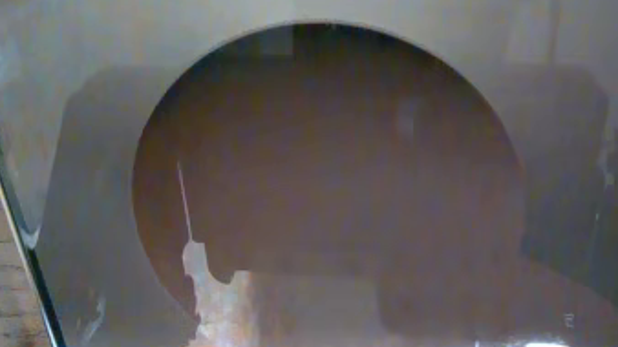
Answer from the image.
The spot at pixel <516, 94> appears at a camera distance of 7 centimeters.
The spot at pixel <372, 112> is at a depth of 7 centimeters.
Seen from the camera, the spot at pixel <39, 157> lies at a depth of 8 centimeters.
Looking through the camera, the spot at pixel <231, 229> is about 8 centimeters away.
